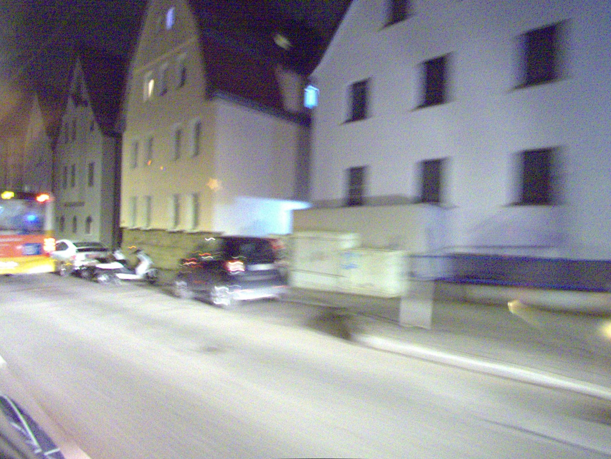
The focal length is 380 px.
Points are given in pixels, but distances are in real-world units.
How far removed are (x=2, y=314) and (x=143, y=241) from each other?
39.3 feet

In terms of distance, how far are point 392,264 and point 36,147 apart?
38.2m

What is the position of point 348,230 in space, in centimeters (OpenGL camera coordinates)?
(130, -3, -1140)

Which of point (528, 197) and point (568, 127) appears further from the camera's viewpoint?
point (528, 197)

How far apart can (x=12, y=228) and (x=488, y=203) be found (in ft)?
46.2

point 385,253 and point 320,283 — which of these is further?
point 320,283

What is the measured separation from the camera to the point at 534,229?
954cm

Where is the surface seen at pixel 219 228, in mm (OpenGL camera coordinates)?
(-3400, 31, -15355)

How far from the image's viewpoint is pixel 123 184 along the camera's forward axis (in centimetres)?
2142

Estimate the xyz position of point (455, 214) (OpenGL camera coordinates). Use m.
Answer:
(4.39, 0.43, -10.98)

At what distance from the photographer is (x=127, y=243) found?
69.4 ft

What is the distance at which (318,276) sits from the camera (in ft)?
34.9

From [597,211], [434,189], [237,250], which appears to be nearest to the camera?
[237,250]

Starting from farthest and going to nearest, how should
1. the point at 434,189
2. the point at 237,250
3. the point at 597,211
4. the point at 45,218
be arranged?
the point at 45,218
the point at 434,189
the point at 597,211
the point at 237,250

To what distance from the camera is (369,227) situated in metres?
10.9

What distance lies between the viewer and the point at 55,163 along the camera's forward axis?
108ft

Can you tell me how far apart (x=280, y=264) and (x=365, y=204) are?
12.1ft

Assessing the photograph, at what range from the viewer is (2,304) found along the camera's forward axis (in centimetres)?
909

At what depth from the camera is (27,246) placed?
12.3 m

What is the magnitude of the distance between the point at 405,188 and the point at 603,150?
204 inches

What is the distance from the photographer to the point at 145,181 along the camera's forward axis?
19430mm

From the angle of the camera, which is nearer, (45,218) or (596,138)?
(596,138)

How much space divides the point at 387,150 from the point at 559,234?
5.62 meters
